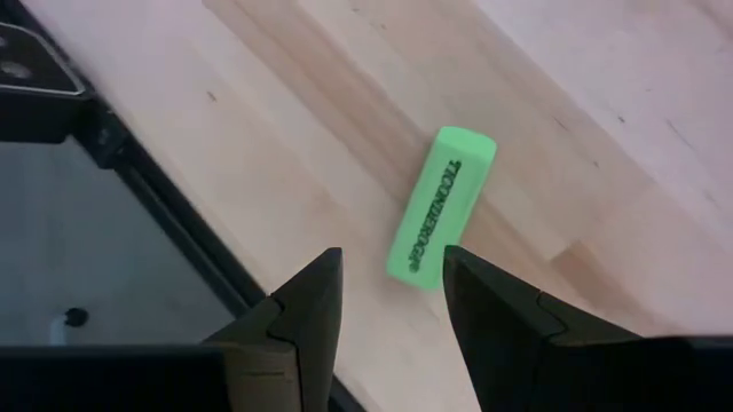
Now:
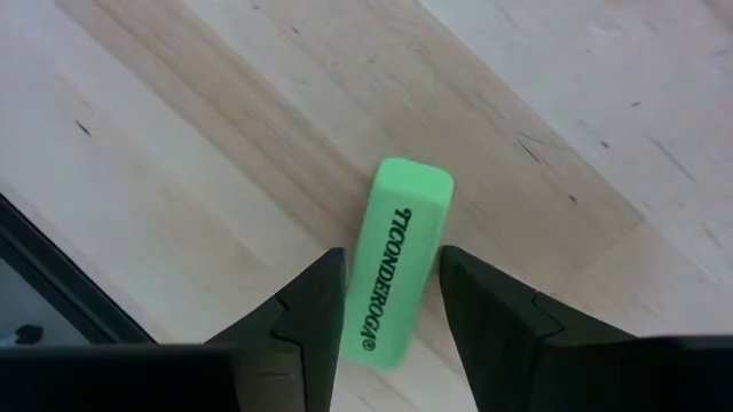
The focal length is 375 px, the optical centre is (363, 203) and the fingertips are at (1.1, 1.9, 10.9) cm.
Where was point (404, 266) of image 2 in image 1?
[451, 205]
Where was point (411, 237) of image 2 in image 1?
[459, 183]
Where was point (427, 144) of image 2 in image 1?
[478, 117]
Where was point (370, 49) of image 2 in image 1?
[441, 43]
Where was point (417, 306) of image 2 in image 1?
[459, 238]
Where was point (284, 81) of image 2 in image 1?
[371, 66]
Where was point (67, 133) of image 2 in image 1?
[196, 98]
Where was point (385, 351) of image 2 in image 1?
[427, 274]
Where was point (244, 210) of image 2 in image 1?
[327, 160]
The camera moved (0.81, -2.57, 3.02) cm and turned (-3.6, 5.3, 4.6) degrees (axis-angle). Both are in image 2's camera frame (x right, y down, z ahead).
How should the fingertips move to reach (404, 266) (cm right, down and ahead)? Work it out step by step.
Match in image 1: (451, 205)
Lens distortion: small
With the camera's turn undone = (451, 205) rotated by (3.6, -5.3, -4.6) degrees = (414, 176)
Shift in y = 176 - 266 = -90 px
Pixels from centre = 176 - 203 = -27 px
Depth = (focal length · move down - pixels from centre · move ahead) / shift = (375 · (-2.57) - (-27) · 3.02) / (-90) = (-963.75 - (-81.54)) / (-90) = -882.21 / (-90) = 9.8 cm
Right of the camera = (x - centre x) · depth / focal length = (404 - 363) · 9.8 / 375 = 1.1 cm
Down from the camera = (y - centre y) · depth / focal length = (266 - 203) · 9.8 / 375 = 1.6 cm
Offset = (right, down, depth) - fingertips = (1.1, 1.6, 9.8) - (1.1, 1.9, 10.9) = (0.0, -0.3, -1.1) cm
Between the fingers? yes
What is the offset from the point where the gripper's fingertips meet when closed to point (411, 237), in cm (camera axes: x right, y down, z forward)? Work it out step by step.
Match in image 1: (459, 183)
Lens distortion: small
With the camera's turn undone = (459, 183) rotated by (3.6, -5.3, -4.6) degrees = (420, 154)
Shift in y = 154 - 237 = -83 px
Pixels from centre = 154 - 203 = -49 px
Depth = (focal length · move down - pixels from centre · move ahead) / shift = (375 · (-2.57) - (-49) · 3.02) / (-83) = (-963.75 - (-147.98)) / (-83) = -815.77 / (-83) = 9.8 cm
Right of the camera = (x - centre x) · depth / focal length = (411 - 363) · 9.8 / 375 = 1.3 cm
Down from the camera = (y - centre y) · depth / focal length = (237 - 203) · 9.8 / 375 = 0.9 cm
Offset = (right, down, depth) - fingertips = (1.3, 0.9, 9.8) - (1.1, 1.9, 10.9) = (0.2, -1.0, -1.1) cm
Between the fingers? maybe
